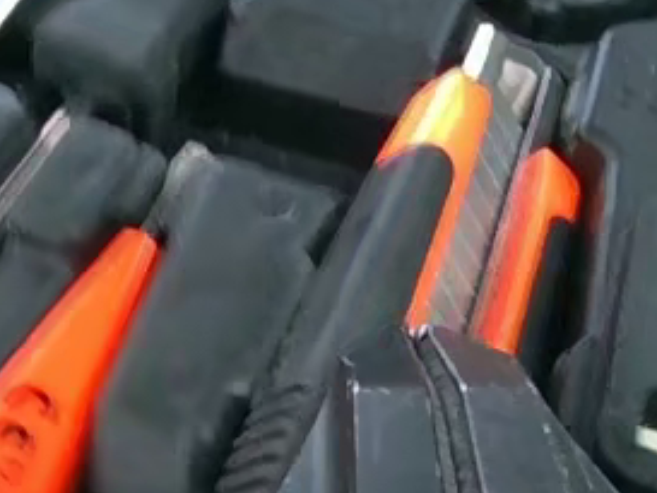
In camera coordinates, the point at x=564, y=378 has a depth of 110 millimeters.
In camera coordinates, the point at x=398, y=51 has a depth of 147 millimeters.
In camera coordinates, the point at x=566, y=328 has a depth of 120 millimeters.
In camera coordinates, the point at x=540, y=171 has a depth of 131 millimeters.
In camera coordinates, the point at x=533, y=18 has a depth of 163 millimeters.
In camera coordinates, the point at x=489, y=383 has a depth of 82 millimeters.
